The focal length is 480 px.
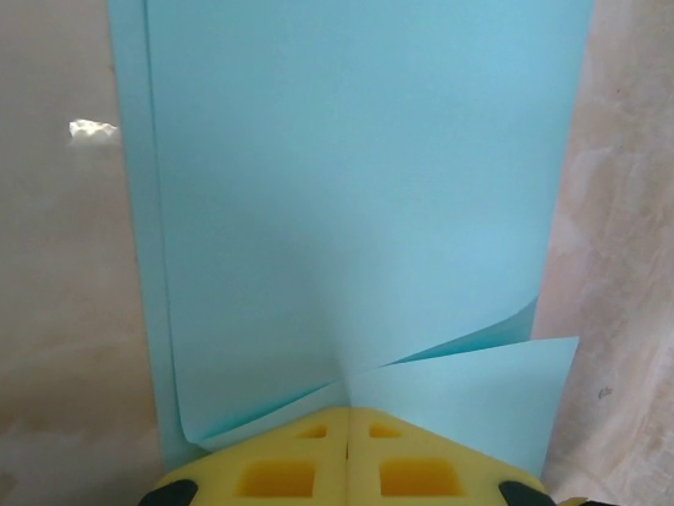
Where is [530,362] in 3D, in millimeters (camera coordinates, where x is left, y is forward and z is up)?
(-56, 136, -31)

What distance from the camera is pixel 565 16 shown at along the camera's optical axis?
0.104 metres

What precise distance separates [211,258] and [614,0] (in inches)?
4.58

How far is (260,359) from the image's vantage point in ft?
0.254

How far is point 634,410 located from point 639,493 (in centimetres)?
9.3

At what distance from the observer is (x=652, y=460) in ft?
0.898

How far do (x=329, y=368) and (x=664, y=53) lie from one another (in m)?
0.139

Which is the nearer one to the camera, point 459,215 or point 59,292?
point 59,292

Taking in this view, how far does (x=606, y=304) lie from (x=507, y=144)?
0.093 metres

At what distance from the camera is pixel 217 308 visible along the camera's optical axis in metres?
0.070

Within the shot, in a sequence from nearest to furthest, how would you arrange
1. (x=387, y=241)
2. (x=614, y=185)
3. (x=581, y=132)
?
1. (x=387, y=241)
2. (x=581, y=132)
3. (x=614, y=185)

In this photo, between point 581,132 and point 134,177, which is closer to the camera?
point 134,177

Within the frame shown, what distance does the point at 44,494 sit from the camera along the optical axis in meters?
0.061

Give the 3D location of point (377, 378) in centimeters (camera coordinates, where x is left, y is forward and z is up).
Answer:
(-0.8, 9.5, -2.5)

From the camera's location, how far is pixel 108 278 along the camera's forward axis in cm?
5.9

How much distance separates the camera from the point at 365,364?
0.303 feet

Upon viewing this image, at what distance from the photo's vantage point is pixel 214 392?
73mm

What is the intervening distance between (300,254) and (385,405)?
4.2 centimetres

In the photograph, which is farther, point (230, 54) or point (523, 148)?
point (523, 148)

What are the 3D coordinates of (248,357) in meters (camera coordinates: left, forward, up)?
(0.014, 0.076, -0.016)

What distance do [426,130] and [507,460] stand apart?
108 millimetres

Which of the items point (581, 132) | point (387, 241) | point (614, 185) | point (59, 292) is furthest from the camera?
point (614, 185)

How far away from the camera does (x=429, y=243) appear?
0.312 ft
